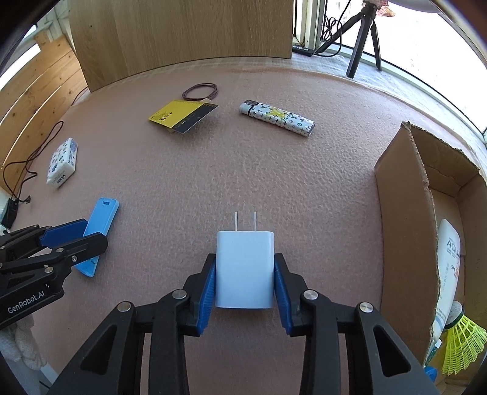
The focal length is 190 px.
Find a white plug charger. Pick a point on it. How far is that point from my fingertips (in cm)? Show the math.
Where the fingertips would meet: pixel (246, 262), depth ≈ 12.9 cm
White plug charger: pixel (245, 267), depth ≈ 10.2 cm
Forward = object depth - fingertip depth = 10.2 - 12.9 = -2.7 cm
Right of the fingertips ≈ -0.1 cm
Down from the fingertips ≈ -0.5 cm
Total distance = sqrt(forward^2 + right^2 + down^2) = sqrt((-2.7)^2 + (-0.1)^2 + (-0.5)^2) = 2.7 cm
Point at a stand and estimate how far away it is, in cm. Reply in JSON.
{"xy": [103, 212], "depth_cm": 14.2}
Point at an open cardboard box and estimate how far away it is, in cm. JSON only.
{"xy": [401, 212], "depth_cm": 10.0}
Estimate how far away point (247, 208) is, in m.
0.14
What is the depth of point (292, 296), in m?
0.07
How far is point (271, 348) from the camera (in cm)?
10.1
